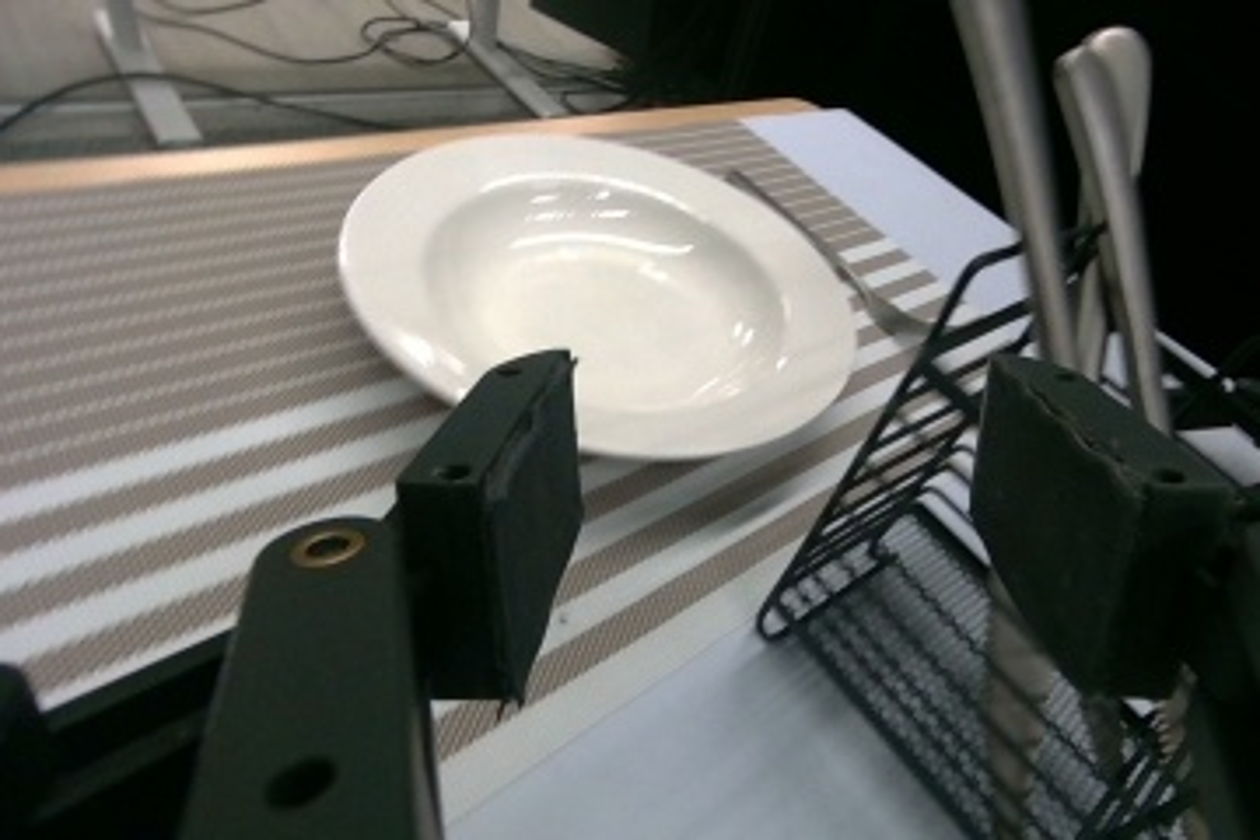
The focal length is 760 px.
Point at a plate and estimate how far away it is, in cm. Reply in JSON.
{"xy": [586, 281], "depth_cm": 35.0}
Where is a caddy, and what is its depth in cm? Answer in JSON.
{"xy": [901, 544], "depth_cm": 29.9}
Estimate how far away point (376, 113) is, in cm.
160.0
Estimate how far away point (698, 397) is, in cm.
31.2
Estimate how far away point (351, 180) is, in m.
0.363
